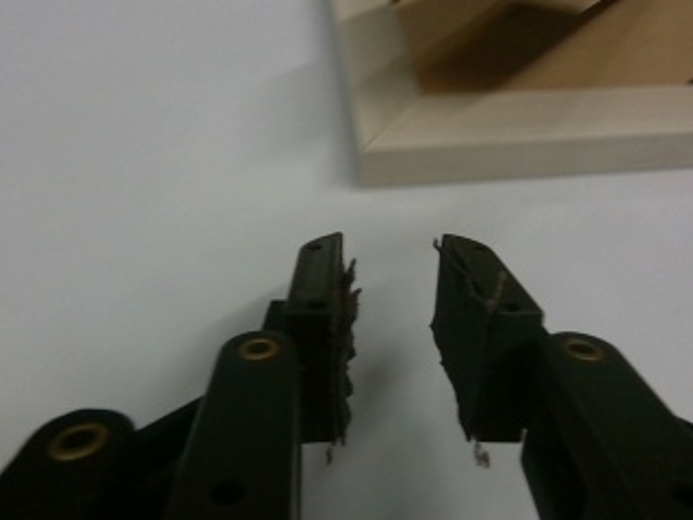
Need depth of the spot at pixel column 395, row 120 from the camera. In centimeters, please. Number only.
16.1

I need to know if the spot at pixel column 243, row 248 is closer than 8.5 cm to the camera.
no

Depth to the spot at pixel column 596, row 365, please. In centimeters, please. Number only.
6.7

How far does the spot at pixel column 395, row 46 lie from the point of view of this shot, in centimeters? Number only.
17.9

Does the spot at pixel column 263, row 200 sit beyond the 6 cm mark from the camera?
yes

